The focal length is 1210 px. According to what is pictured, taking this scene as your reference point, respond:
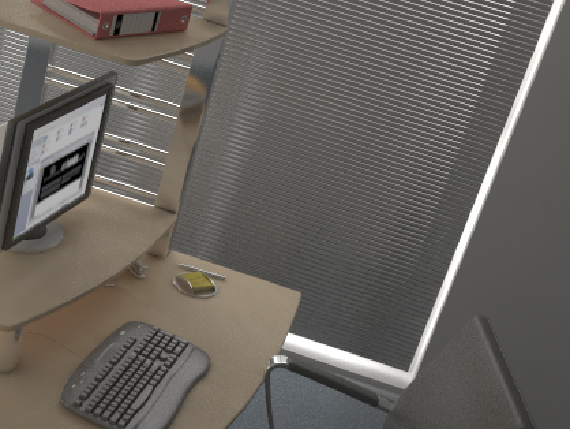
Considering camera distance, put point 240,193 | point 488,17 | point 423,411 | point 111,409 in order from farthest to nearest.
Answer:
point 240,193
point 488,17
point 423,411
point 111,409

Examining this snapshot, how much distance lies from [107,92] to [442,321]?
1.84 meters

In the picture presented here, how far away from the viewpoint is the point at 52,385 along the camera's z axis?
2888mm

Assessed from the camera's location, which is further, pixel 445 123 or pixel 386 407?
pixel 445 123

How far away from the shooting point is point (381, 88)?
4258 millimetres

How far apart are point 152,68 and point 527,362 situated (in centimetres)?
173

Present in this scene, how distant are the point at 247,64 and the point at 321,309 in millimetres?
990

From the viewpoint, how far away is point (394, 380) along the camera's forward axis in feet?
15.4

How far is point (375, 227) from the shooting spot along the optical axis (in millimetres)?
4472

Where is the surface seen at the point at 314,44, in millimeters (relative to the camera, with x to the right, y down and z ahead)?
(99, -588, 4228)

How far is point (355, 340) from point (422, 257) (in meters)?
0.44

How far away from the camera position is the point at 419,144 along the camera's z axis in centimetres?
432

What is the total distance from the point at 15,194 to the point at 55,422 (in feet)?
1.83

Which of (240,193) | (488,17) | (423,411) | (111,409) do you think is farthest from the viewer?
(240,193)

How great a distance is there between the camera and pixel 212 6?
327cm

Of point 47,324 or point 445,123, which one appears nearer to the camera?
point 47,324

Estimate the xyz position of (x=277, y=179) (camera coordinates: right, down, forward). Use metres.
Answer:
(-0.03, -0.13, 4.46)

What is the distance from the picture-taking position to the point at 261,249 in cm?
458

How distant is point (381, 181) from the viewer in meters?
4.40

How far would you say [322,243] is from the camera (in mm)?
4528

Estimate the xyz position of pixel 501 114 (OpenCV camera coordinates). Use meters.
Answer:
(0.73, -0.34, 4.24)

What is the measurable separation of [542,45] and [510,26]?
0.45 ft
